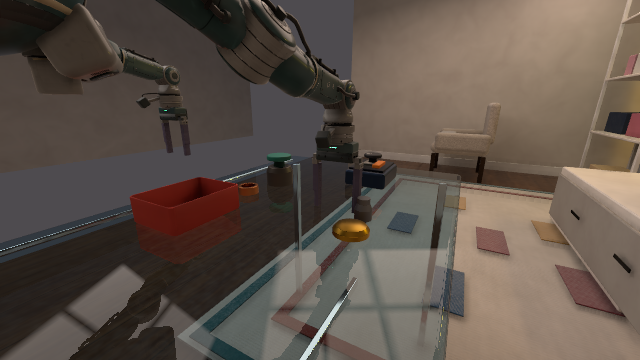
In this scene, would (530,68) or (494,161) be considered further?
(494,161)

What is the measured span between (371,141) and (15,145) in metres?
5.33

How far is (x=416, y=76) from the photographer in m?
4.14

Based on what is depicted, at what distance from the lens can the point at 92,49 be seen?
1.112ft

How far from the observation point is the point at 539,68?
3436mm

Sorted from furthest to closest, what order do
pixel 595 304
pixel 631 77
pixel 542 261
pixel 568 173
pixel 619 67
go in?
pixel 619 67, pixel 631 77, pixel 568 173, pixel 542 261, pixel 595 304

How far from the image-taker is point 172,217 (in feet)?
1.47

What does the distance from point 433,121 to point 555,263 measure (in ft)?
9.81

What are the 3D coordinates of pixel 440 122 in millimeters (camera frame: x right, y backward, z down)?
(1901, -4143, -907)

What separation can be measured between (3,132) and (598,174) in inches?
256.93

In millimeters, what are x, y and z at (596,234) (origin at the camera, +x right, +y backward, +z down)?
(1480, -1406, 292)

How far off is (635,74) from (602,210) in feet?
7.11

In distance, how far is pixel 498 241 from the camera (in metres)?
1.81

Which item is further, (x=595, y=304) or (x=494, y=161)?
(x=494, y=161)

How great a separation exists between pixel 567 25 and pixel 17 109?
733.2 centimetres

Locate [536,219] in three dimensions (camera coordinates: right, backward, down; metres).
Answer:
(1.814, -2.201, 0.331)

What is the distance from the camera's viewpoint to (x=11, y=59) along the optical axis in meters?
3.56

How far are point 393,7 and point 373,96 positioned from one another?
133.2cm

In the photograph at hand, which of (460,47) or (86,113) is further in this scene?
(86,113)

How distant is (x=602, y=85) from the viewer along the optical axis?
3.20 m

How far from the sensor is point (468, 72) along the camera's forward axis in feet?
12.50

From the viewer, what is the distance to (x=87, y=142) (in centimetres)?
440.7

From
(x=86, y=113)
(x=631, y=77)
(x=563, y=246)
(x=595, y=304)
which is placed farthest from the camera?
(x=86, y=113)
